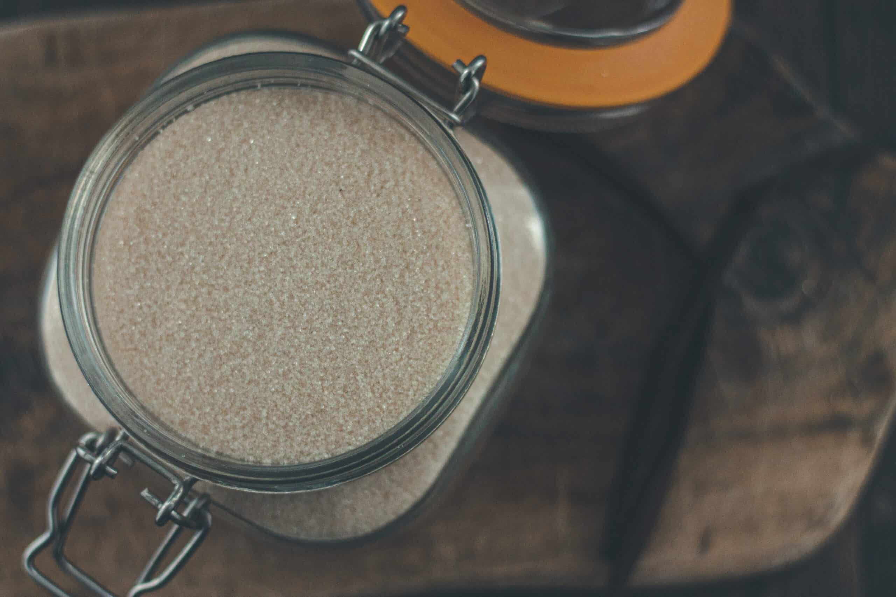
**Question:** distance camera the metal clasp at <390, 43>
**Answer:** Approx. 20.7 centimetres

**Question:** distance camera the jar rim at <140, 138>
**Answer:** Approx. 19.2 centimetres

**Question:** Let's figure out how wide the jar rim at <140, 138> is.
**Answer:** Approx. 9.0 centimetres

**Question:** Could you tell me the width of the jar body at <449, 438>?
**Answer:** Approx. 10.3 centimetres

